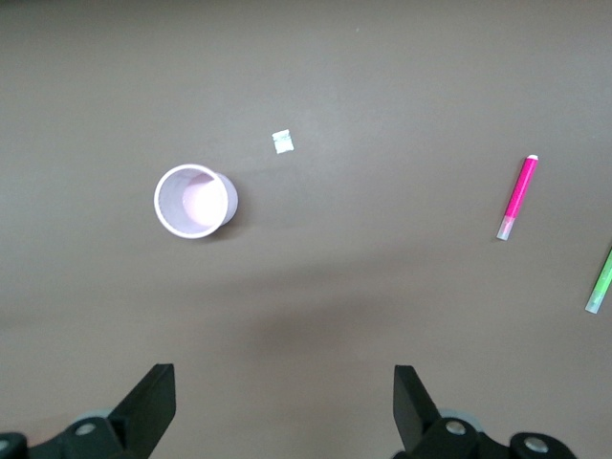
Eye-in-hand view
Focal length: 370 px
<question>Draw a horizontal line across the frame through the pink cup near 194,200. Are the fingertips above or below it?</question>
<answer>below</answer>
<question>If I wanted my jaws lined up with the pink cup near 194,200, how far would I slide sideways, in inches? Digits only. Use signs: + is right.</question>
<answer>-6.1</answer>
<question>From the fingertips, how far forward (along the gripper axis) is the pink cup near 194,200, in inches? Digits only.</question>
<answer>15.0</answer>
